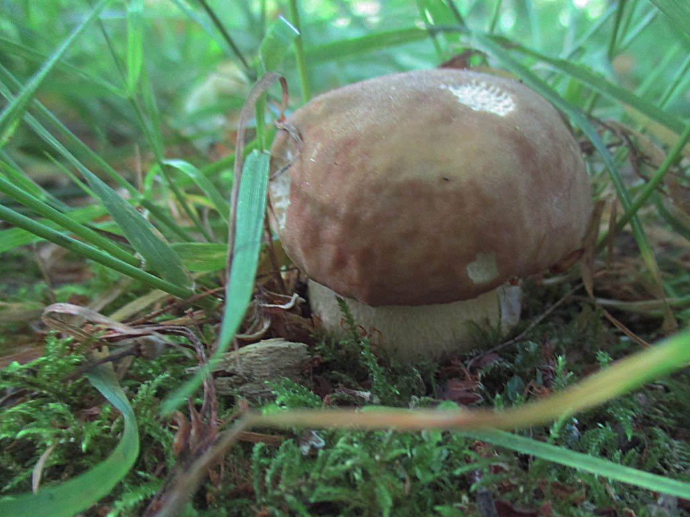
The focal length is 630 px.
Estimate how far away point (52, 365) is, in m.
0.165
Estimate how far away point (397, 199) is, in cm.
15.1
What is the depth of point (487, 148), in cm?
15.4
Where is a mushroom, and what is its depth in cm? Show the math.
Pixel: (426, 202)
Endpoints: (273, 222), (588, 183)
Size in the image = √((588 - 273)² + (222 - 183)²) = 317 px
Physical size ≈ 8.0 cm
Distance = focal length · physical size / size in the image = 630 · 8.0 / 317 = 15.9 cm
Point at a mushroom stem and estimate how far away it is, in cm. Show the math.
Pixel: (424, 321)
Endpoints: (320, 321), (517, 321)
Size in the image = 517 - 320 = 197 px
Physical size ≈ 5.8 cm
Distance = focal length · physical size / size in the image = 630 · 5.8 / 197 = 18.5 cm
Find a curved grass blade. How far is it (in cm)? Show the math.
Pixel: (237, 269)
Endpoints: (170, 412), (267, 154)
Size in the image = √((267 - 170)² + (412 - 154)²) = 276 px
Physical size ≈ 5.6 cm
Distance = focal length · physical size / size in the image = 630 · 5.6 / 276 = 12.8 cm
